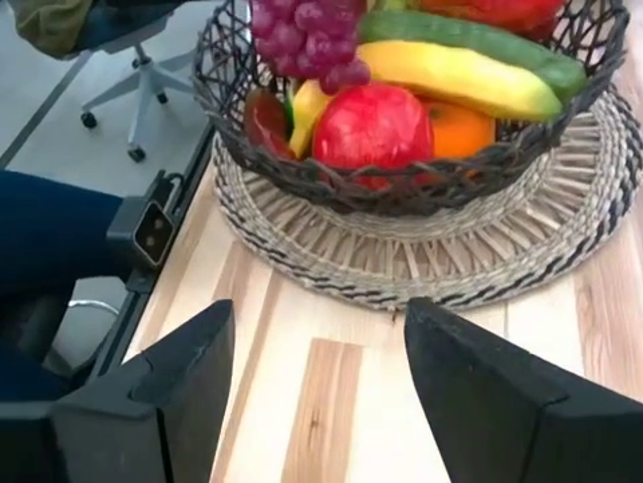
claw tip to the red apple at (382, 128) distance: 19.4 cm
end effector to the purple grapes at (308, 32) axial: 21.3 cm
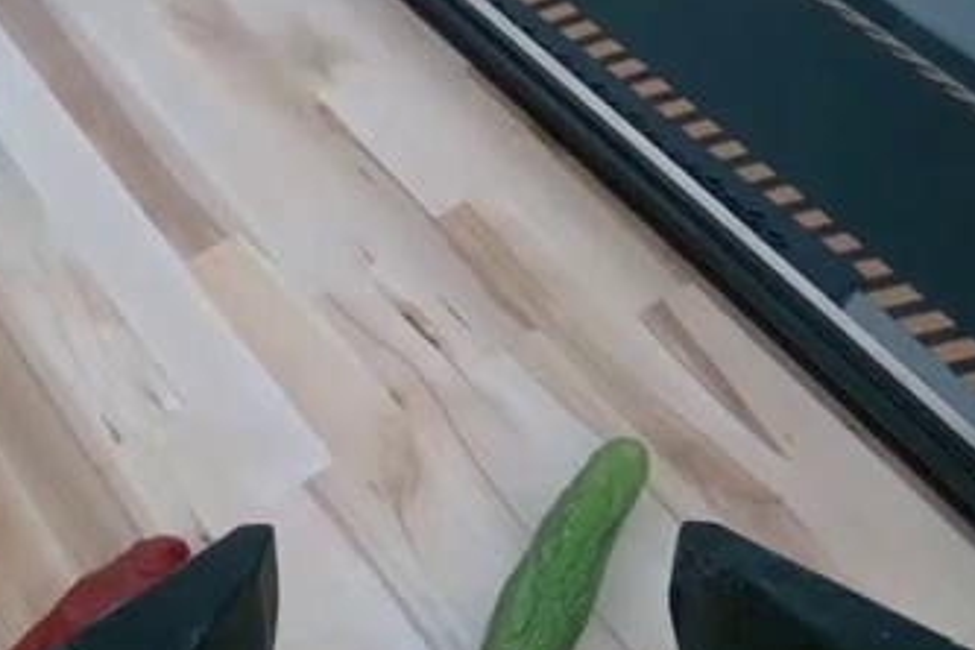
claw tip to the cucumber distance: 32.2 cm
